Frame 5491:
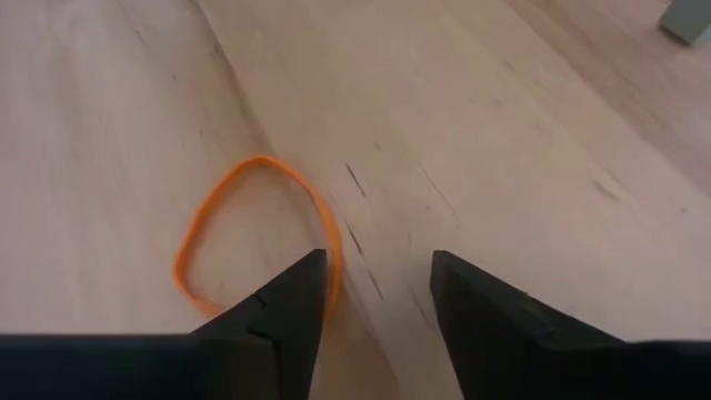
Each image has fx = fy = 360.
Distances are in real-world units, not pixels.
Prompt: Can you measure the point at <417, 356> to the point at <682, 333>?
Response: 2.8 in or so.

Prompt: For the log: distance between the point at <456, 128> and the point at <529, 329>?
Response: Looks like 3.2 in.

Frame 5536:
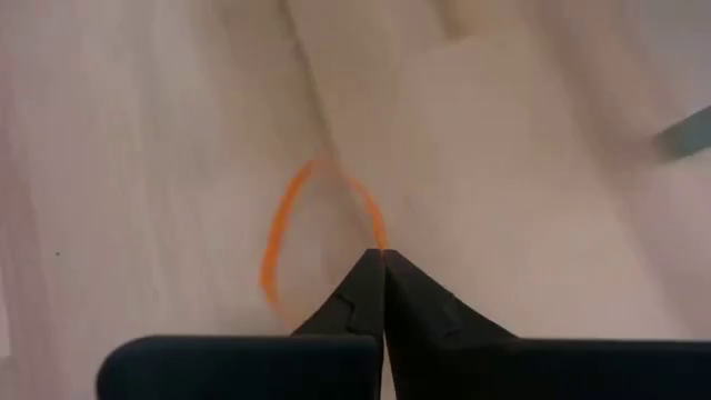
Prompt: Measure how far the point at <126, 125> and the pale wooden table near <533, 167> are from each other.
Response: 7.1 in

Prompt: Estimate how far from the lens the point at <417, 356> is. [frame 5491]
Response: Somewhere near 4.0 in.

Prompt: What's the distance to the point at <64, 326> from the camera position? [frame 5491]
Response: Around 4.6 in.

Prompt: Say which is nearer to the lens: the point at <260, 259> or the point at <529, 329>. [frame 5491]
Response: That would be the point at <529, 329>.

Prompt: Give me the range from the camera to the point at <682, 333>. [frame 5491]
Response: 3.7 in.

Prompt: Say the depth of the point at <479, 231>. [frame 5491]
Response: Somewhere near 4.4 in.

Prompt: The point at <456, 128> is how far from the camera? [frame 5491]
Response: About 4.9 in.

